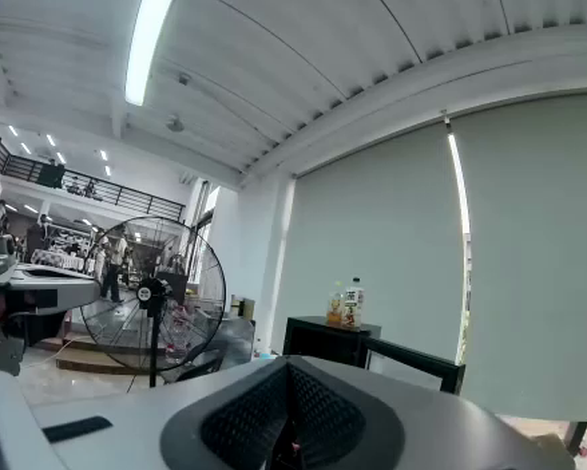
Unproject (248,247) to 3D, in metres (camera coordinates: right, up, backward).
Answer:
(-0.654, -0.167, -2.862)

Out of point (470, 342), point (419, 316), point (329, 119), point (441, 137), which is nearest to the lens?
point (470, 342)

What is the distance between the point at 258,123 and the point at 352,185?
57.67 inches

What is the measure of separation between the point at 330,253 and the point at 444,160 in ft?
4.228

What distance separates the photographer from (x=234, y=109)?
2240 mm

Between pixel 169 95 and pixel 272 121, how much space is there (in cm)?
131.1

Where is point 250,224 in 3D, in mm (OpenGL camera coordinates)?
(-639, 167, -2998)

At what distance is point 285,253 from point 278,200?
0.715 meters

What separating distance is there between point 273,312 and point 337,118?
2.314 meters

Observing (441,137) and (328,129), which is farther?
(328,129)

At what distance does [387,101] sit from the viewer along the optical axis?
161.6 centimetres

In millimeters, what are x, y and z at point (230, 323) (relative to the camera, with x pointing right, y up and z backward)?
(-651, -903, -1903)

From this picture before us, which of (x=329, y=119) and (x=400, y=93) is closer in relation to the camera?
(x=400, y=93)

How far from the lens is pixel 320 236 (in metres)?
2.161

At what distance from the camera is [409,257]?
138.4 cm

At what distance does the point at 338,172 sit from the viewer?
2.219 m

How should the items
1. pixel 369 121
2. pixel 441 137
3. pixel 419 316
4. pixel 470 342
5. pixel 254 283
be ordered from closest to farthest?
pixel 470 342 → pixel 419 316 → pixel 441 137 → pixel 369 121 → pixel 254 283

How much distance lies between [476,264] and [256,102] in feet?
8.391

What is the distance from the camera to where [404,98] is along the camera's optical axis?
4.981ft

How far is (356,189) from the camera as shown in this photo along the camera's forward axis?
1.962 m

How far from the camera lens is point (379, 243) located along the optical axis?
1617 mm

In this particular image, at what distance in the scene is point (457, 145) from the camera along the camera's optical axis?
1286 mm

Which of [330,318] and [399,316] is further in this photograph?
[399,316]
